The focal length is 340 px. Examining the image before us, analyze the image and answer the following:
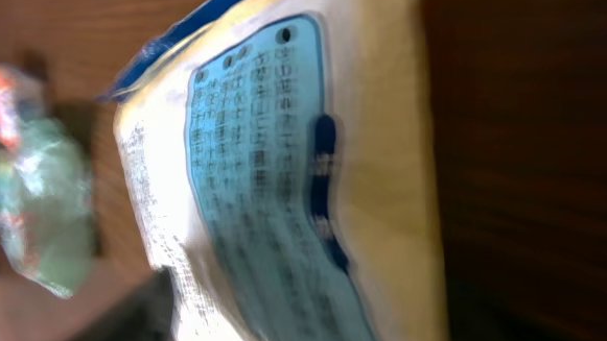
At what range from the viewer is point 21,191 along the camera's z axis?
198 millimetres

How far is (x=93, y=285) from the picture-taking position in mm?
252

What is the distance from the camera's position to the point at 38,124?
0.218 m

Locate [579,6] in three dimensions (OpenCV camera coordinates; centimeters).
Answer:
(5.5, -3.3, 7.0)

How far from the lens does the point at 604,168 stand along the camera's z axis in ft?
0.235

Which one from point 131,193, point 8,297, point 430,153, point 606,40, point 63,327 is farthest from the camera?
point 8,297

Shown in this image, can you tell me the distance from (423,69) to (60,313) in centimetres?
38.8

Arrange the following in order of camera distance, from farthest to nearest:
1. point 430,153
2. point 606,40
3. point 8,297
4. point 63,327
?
1. point 8,297
2. point 63,327
3. point 430,153
4. point 606,40

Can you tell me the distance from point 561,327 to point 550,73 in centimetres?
5.8

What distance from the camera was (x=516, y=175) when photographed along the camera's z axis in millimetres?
81

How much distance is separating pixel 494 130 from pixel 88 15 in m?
0.223

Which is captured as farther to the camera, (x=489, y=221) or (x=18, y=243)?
(x=18, y=243)

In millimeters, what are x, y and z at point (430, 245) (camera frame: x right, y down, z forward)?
(32, 19, 86)

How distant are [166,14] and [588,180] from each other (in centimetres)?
16.1

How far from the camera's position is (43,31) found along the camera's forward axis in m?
0.240

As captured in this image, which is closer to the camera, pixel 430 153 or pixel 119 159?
pixel 430 153

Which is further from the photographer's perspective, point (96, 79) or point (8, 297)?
point (8, 297)

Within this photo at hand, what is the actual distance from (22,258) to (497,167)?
0.867 ft

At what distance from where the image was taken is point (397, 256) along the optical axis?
8.1 centimetres

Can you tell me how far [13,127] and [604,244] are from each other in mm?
320

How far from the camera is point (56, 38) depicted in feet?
0.741

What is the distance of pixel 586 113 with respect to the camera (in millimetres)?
72

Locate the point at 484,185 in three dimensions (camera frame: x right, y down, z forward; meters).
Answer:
(0.044, 0.004, 0.085)
